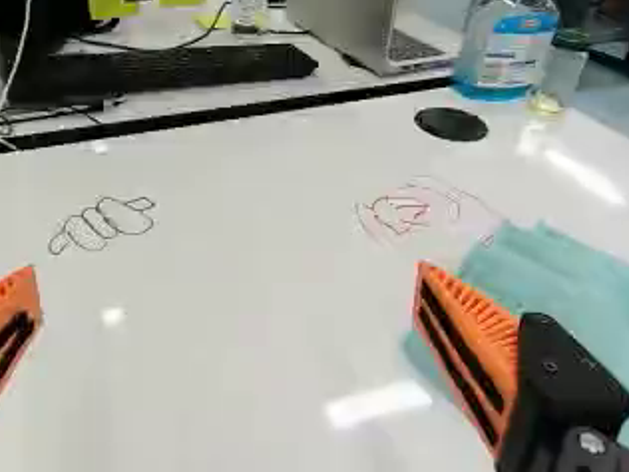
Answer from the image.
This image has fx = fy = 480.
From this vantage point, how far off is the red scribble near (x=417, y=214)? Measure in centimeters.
51.0 cm

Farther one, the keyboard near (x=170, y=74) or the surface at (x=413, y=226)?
the keyboard near (x=170, y=74)

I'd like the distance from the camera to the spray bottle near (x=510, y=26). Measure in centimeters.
64.8 cm

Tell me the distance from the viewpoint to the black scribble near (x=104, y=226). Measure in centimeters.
43.0 cm

